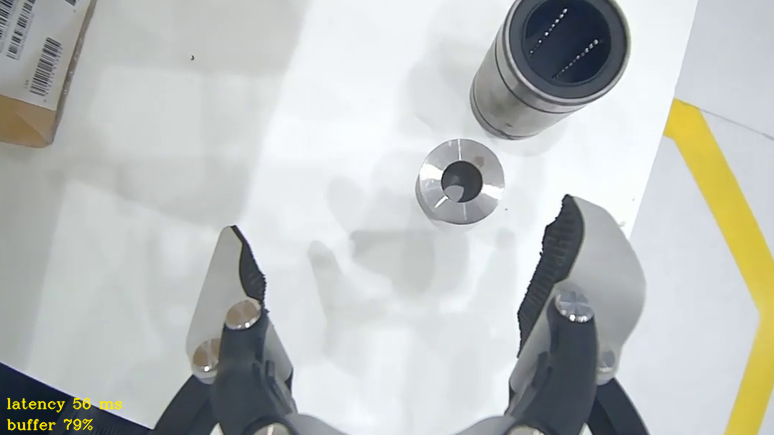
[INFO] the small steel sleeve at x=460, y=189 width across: 3.9 cm
